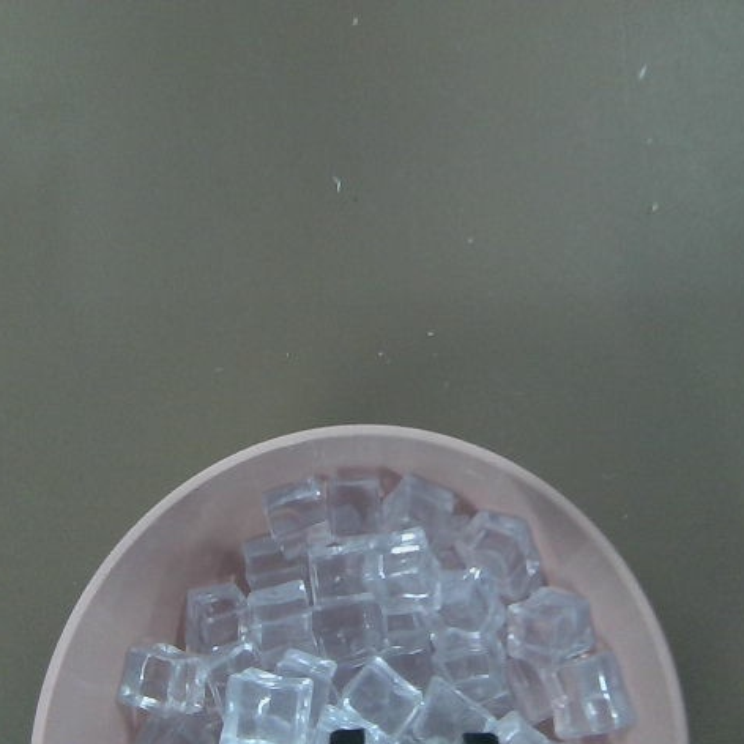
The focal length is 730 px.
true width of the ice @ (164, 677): 29 millimetres
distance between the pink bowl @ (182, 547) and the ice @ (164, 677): 49 millimetres
